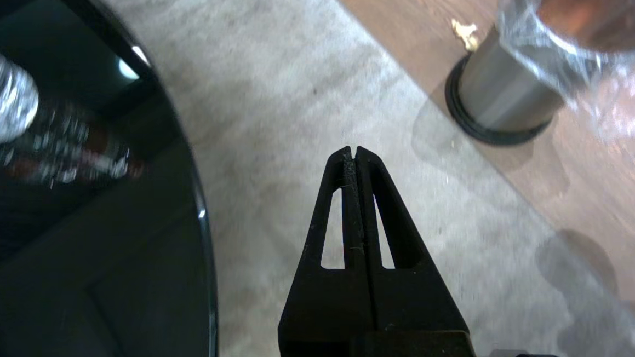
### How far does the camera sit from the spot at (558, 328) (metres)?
0.655 m

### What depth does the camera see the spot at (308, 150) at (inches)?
30.2 in

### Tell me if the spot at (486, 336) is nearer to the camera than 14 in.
nope

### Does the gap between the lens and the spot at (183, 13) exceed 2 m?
nope

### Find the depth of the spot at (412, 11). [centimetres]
84.8 cm

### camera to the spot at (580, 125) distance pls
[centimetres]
75.7 cm

